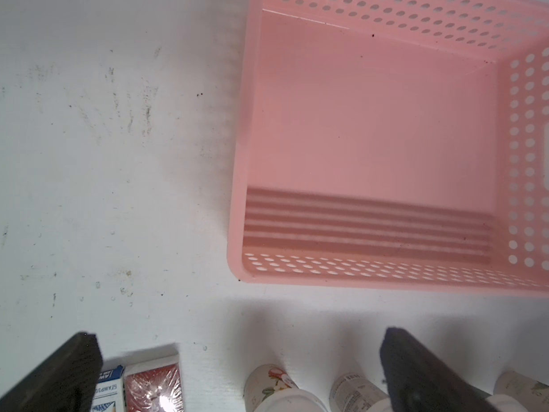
**How far away from the fingertips is the yogurt cup @ 361,411?**
23.9 centimeters

**fingertips to the pink basket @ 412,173, forward component along the gripper's pointing direction only?**
23.6 centimeters

**You're trying to reach the pink basket. Move left or right?**
Right

